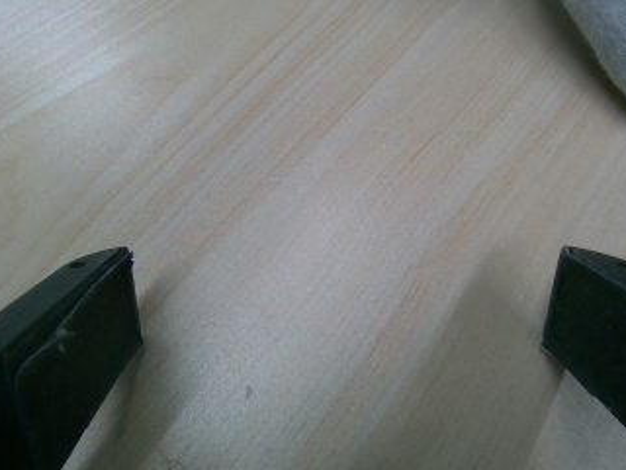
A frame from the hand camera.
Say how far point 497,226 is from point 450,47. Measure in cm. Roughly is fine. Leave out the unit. 7
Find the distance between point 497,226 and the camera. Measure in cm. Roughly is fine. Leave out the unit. 11
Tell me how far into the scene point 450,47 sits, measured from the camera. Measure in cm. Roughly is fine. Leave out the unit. 14
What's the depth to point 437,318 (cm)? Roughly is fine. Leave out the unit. 10
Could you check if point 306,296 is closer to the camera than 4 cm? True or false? false
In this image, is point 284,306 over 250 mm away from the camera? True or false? false
